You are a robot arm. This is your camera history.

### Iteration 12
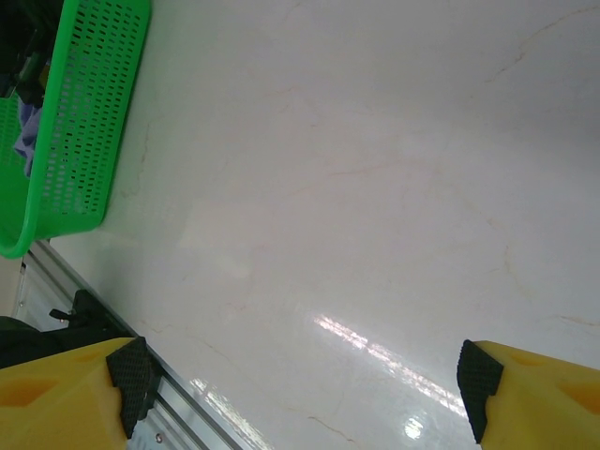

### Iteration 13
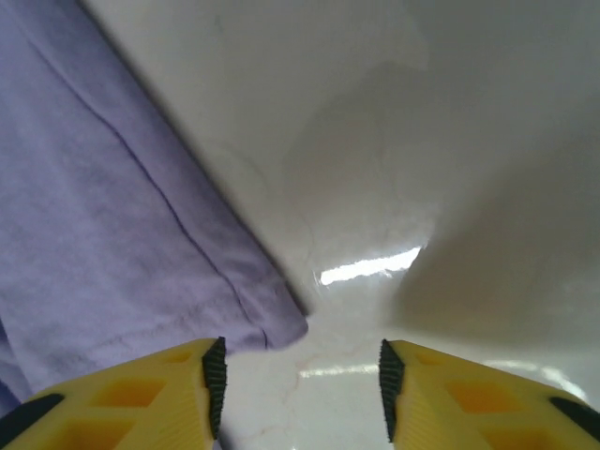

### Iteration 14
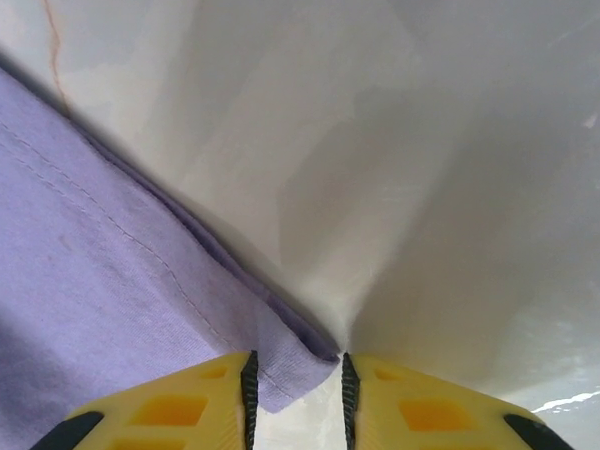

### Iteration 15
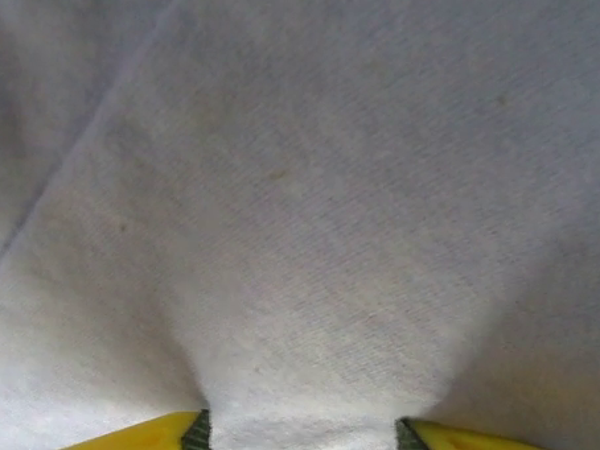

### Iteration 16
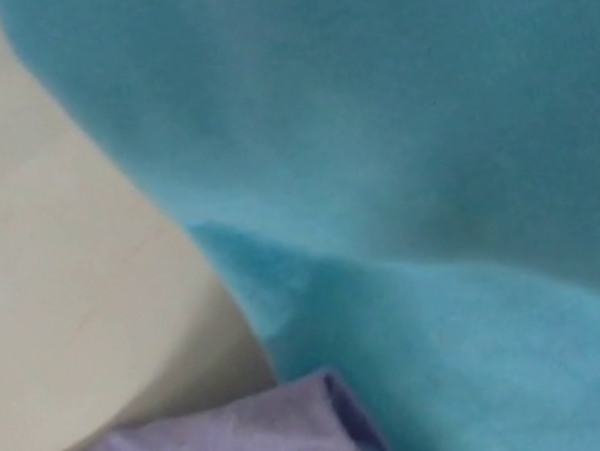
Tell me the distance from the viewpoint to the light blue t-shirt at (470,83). 10.1 centimeters or so.
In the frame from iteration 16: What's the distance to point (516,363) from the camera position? The depth is 12.0 centimeters.
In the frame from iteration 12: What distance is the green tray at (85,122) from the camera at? Somewhere near 40.6 centimeters.
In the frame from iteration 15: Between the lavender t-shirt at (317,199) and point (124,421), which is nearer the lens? It's the lavender t-shirt at (317,199).
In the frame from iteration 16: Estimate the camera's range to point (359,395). Depth: 12.8 centimeters.
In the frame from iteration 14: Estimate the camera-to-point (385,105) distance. I'd estimate 6.2 centimeters.
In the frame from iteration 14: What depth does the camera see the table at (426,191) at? The depth is 6.6 centimeters.
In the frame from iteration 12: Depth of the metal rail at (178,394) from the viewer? 38.3 centimeters, roughly.
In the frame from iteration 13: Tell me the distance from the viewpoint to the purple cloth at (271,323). Around 11.3 centimeters.
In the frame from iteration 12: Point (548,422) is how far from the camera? Close to 6.2 centimeters.
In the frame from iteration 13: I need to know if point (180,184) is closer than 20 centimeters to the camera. yes
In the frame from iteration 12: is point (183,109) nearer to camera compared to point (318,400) no
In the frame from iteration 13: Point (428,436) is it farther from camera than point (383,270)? no
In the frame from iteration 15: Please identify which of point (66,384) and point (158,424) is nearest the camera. Point (158,424) is in front.
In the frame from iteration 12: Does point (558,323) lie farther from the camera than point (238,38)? no
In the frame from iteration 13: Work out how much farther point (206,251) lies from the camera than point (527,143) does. 4.5 centimeters behind.
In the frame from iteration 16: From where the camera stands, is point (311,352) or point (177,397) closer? Point (311,352) is nearer.
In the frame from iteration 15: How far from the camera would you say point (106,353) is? Around 9.5 centimeters.
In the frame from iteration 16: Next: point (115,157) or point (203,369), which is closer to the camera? The nearer one is point (115,157).
